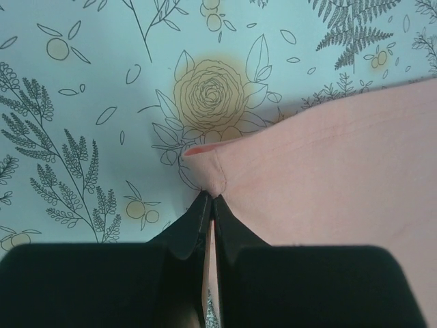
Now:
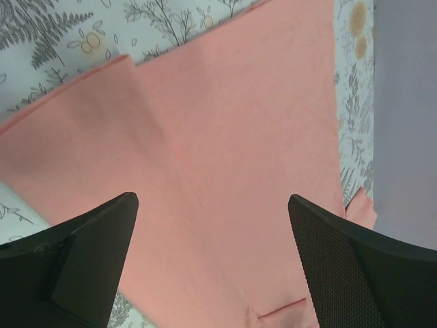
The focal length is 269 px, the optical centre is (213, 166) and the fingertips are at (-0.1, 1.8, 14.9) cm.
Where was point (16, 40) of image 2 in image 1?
[336, 42]
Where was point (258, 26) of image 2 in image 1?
out of view
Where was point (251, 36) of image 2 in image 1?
out of view
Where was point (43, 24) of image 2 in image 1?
[357, 34]
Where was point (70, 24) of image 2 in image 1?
[374, 39]
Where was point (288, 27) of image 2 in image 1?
out of view
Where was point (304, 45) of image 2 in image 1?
out of view
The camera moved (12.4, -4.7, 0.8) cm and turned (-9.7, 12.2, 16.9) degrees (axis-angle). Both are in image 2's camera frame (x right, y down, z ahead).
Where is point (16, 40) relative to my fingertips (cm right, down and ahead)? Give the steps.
In image 1: (336, 42)
Lens distortion: small
With the camera's turn undone = (336, 42) rotated by (9.7, -12.2, -16.9) degrees = (233, -33)
Disparity in x = 233 − 16 = 217 px
Pixels from centre = 233 − 213 = 20 px
Depth = (focal length × move right − pixels from centre × move ahead) ÷ disparity = (269 × 12.4 − 20 × 0.8) ÷ 217 = (3335.6 − 16) ÷ 217 = 3319.6 ÷ 217 = 15.3 cm
Right of the camera ≈ -11.4 cm
Down from the camera ≈ -7.3 cm
From the fingertips = (right, down, depth) − fingertips = (-11.4, -7.3, 15.3) − (-0.1, 1.8, 14.9) = (-11.3, -9.1, 0.4) cm
Is that point where the fingertips would close? no
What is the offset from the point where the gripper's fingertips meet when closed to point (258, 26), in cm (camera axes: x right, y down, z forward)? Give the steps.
In image 1: out of view, so can't triangulate
Depth by eye ≈ 25.0 cm
Right of the camera = (x − centre x) × depth ÷ focal length = (258 − 213) × 25.0 ÷ 269 = 4.2 cm
Down from the camera = (y − centre y) × depth ÷ focal length = (26 − 166) × 25.0 ÷ 269 = -13.0 cm
From the fingertips = (right, down, depth) − fingertips = (4.2, -13.0, 25.0) − (-0.1, 1.8, 14.9) = (4.3, -14.8, 10.1) cm
Is that point where the fingertips would close? no
